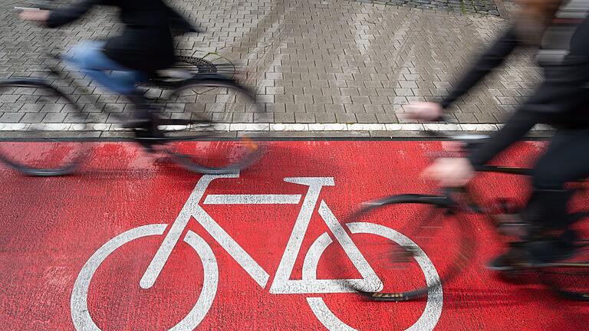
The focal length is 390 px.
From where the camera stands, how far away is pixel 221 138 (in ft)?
15.2

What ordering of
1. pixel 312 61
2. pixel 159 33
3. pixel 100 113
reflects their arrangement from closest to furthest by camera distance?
pixel 159 33 < pixel 100 113 < pixel 312 61

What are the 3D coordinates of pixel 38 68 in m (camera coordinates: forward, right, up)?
(5.96, -3.93, 1.49)

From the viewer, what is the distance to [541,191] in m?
2.50

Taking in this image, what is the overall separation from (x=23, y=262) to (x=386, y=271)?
10.1ft

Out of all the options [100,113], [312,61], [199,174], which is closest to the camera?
[199,174]

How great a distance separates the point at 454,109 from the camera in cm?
534

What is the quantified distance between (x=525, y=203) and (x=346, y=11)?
6551mm

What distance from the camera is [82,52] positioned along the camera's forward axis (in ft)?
11.7

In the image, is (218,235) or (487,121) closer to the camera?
(218,235)

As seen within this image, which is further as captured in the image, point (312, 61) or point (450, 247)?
point (312, 61)

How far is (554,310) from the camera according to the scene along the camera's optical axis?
3061mm

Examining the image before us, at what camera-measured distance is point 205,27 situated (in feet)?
24.2

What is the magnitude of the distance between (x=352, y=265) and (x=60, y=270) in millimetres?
2433

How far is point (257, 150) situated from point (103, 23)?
16.6ft

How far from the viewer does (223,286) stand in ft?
10.3

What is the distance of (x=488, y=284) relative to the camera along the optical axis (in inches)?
127

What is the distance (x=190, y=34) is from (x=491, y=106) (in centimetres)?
513

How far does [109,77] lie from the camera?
12.1 ft

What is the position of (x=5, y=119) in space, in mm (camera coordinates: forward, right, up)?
(4863, -3623, 573)

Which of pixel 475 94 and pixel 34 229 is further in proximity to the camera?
pixel 475 94

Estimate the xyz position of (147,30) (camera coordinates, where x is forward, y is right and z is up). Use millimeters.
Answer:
(3236, -1226, 1130)

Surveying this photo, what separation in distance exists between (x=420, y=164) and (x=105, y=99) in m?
4.20
